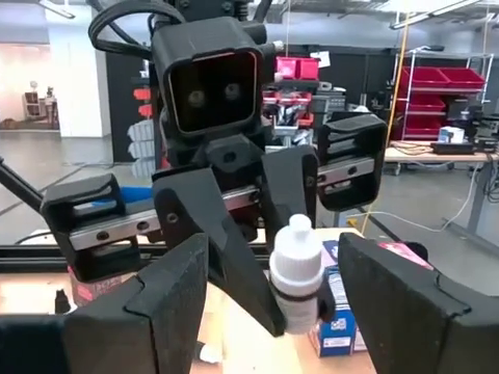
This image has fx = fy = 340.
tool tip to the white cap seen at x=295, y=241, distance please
11 mm.

